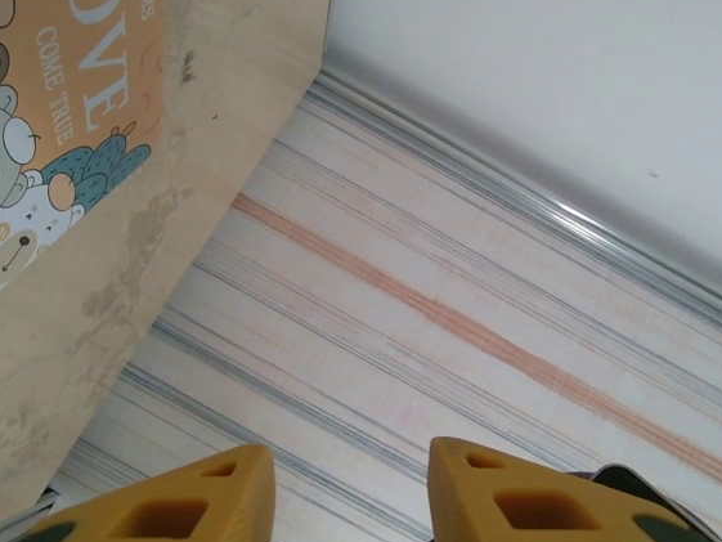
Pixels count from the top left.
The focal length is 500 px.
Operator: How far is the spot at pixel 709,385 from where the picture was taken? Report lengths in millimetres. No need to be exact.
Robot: 843 mm.
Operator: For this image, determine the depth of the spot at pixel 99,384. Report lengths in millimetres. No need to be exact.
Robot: 573 mm.
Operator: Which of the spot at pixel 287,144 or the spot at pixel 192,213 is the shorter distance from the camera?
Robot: The spot at pixel 192,213.
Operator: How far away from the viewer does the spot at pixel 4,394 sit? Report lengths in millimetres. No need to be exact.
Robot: 381 mm.
